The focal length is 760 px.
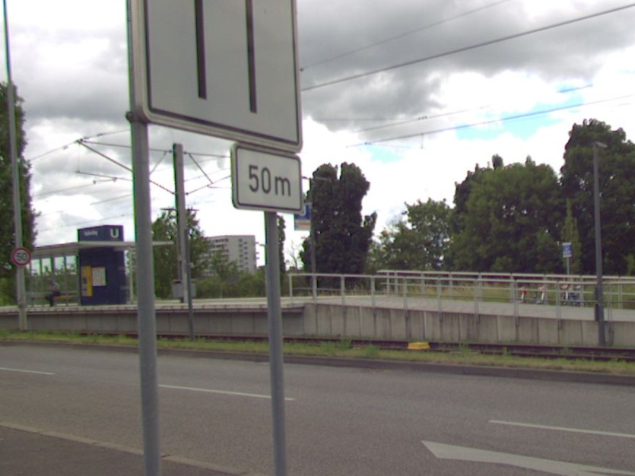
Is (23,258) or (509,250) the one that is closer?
(23,258)

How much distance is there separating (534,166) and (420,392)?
122 ft

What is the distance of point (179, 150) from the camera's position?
32293 mm

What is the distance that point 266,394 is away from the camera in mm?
10590

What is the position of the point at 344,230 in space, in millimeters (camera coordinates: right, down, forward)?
(2191, -499, 57696)

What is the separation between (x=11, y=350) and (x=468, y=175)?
35.1m

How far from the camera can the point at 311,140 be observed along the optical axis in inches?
177

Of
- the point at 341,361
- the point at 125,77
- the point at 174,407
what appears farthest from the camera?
the point at 341,361

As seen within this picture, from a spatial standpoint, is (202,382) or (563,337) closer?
(202,382)

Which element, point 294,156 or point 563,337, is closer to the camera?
point 294,156

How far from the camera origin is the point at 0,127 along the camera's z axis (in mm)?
27854

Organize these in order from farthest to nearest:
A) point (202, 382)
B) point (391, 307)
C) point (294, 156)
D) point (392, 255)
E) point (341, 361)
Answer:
1. point (392, 255)
2. point (391, 307)
3. point (341, 361)
4. point (202, 382)
5. point (294, 156)

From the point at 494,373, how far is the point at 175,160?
23.0m

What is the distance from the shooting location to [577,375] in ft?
35.0

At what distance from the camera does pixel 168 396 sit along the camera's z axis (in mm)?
11075

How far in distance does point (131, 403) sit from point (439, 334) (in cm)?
1168

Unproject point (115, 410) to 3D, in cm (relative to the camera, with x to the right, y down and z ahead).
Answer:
(-254, 214, 993)

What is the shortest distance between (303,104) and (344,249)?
54979 mm

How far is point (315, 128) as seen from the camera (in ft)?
14.2

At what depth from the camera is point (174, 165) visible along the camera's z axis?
3235cm

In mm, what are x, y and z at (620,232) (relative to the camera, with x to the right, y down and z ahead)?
(16833, -349, 40434)

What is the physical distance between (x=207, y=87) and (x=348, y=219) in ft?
178

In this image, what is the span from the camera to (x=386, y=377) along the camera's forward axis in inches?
476
